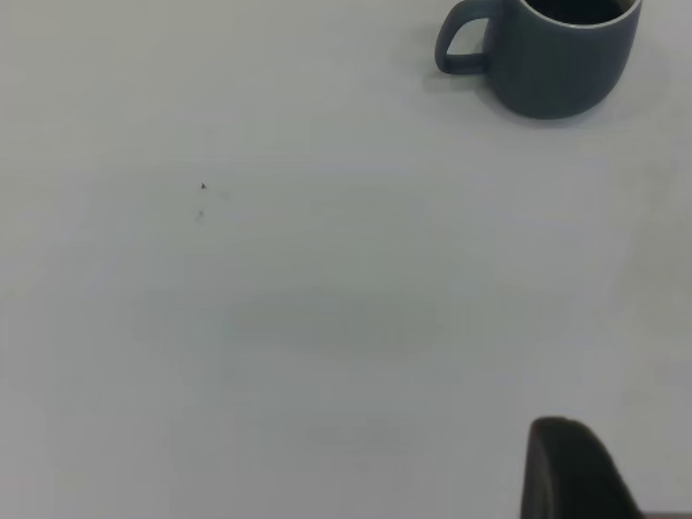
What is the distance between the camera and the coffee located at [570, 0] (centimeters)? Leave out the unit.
57
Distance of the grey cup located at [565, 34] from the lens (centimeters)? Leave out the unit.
50
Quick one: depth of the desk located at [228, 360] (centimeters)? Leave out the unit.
50
